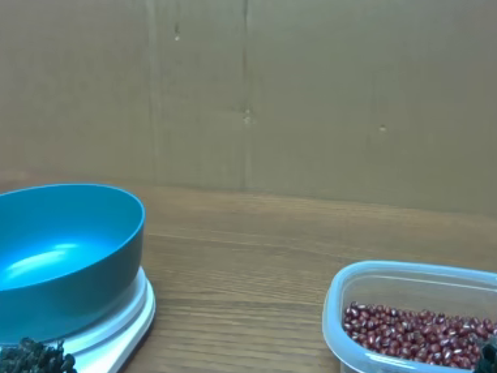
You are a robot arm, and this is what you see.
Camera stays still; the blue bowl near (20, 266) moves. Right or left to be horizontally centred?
right
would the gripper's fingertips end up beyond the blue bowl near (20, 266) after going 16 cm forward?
no
